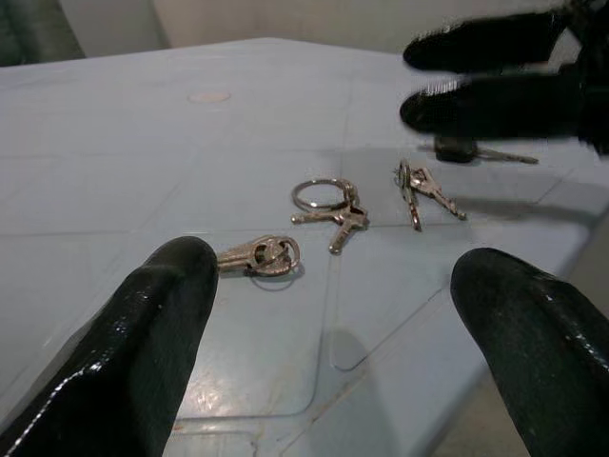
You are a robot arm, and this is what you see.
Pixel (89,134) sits 35.5 centimetres from the camera.
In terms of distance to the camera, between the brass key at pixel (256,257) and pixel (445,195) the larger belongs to pixel (445,195).
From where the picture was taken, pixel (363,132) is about 34.5 centimetres away.
